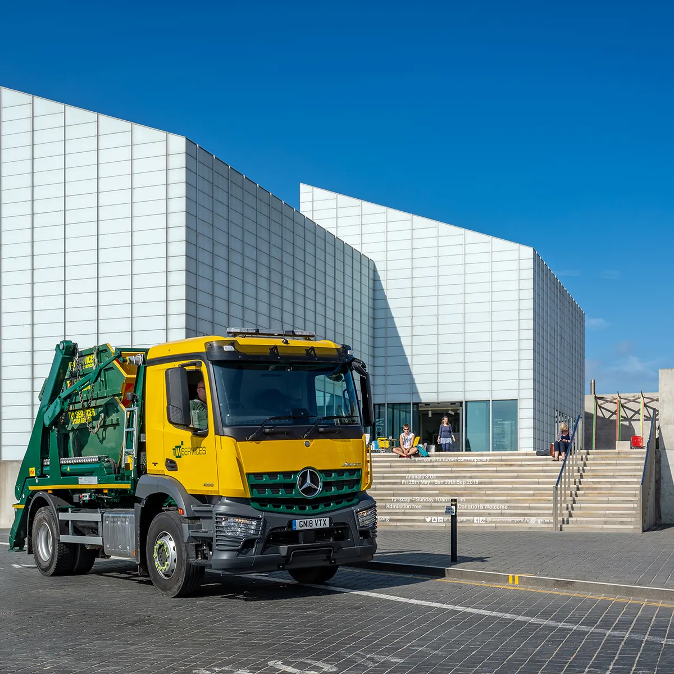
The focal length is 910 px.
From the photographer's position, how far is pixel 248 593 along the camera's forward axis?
1122cm

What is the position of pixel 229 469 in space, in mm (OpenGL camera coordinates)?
(-1210, -1488, -10180)

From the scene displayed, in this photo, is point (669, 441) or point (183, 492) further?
point (669, 441)

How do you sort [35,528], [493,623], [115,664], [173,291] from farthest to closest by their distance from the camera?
[173,291]
[35,528]
[493,623]
[115,664]

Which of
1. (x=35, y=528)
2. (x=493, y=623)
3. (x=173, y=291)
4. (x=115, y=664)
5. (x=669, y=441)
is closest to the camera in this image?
(x=115, y=664)

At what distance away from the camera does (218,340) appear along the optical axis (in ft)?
35.2

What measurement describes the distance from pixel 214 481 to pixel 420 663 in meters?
3.79

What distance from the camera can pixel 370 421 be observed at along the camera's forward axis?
1178 cm

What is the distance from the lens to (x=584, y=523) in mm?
20312

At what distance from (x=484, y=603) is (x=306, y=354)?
3.64 metres

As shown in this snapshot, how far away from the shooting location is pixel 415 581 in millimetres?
12312

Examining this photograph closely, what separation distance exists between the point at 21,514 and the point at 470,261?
1497 inches

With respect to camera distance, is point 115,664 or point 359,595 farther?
point 359,595

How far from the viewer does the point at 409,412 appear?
165ft

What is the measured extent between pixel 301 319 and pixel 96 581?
28717 mm

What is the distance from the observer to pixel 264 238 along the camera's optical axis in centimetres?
3778

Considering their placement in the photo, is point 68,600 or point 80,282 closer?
point 68,600

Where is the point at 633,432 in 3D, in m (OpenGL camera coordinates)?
(20.68, -6.68, -63.19)

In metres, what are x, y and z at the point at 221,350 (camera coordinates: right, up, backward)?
(-1.35, -0.15, -10.62)

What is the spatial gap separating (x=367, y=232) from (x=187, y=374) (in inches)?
1629

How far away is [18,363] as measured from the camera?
110 feet

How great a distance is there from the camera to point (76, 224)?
109 feet

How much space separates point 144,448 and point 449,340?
39126 millimetres
